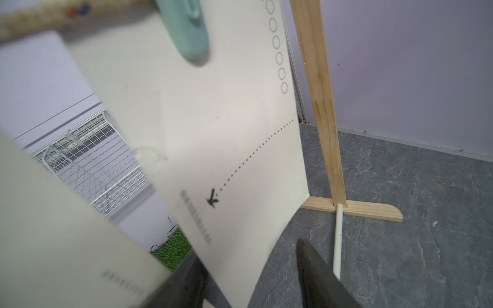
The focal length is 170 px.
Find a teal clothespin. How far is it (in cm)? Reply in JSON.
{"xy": [180, 12], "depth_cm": 5.6}
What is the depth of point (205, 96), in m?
0.075
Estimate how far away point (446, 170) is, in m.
0.381
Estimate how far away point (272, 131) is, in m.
0.122
